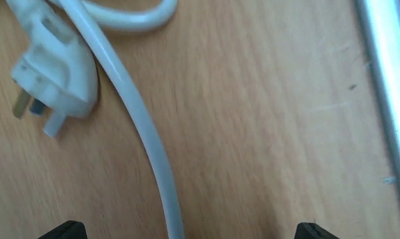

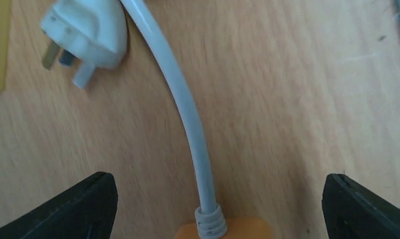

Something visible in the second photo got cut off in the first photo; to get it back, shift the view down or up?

down

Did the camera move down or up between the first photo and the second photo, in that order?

down

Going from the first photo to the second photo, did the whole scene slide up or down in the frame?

up

